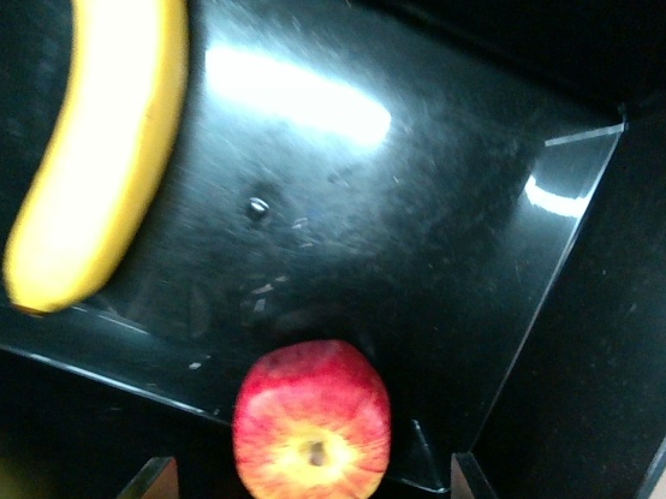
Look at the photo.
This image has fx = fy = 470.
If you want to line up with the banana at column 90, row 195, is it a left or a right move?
left
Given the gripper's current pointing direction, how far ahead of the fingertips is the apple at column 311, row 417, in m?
Close to 0.016 m.
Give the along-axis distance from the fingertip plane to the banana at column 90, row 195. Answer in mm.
Estimated 25 mm.
